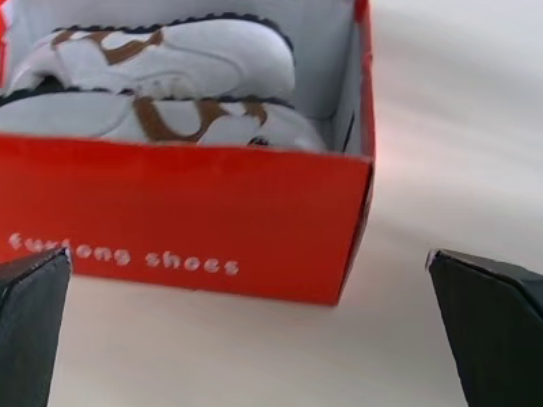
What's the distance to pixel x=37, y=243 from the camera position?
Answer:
It's roughly 8.9 inches from the lens.
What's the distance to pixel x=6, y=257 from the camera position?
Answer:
It's roughly 9.2 inches from the lens.
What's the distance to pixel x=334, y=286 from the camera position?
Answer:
It's roughly 8.9 inches from the lens.
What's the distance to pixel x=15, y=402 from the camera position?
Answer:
It's roughly 2.6 inches from the lens.
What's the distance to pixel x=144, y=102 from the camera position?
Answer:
It's roughly 9.3 inches from the lens.
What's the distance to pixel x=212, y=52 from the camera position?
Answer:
It's roughly 10.9 inches from the lens.
